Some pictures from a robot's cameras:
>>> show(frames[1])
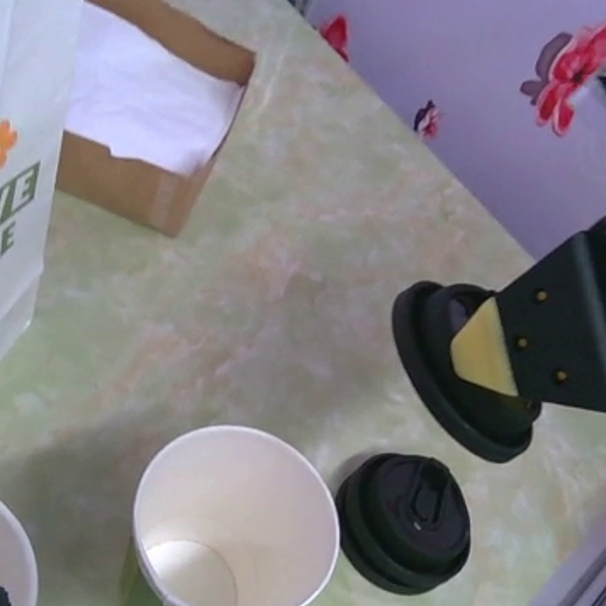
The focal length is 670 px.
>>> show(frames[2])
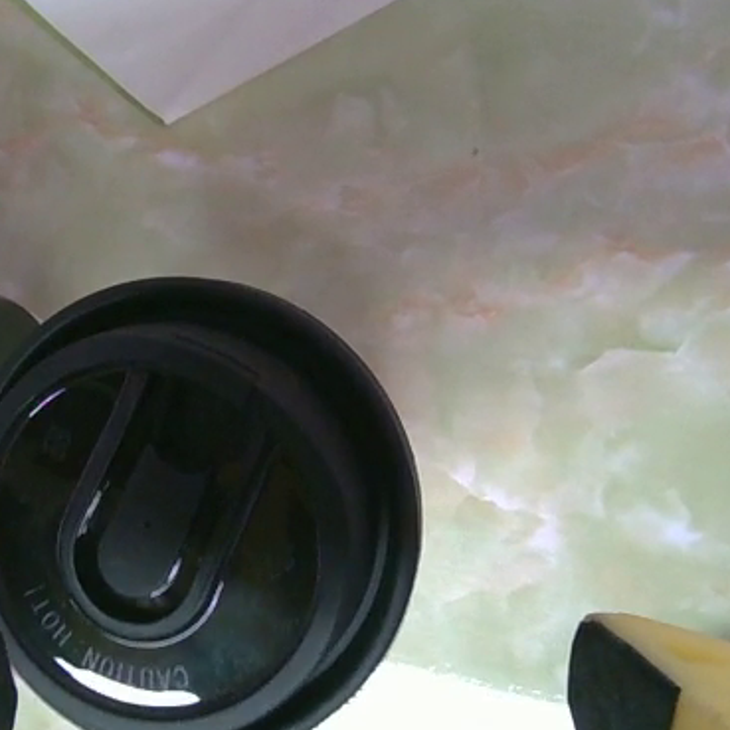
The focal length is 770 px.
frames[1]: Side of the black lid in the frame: right.
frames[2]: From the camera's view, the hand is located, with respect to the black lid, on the right.
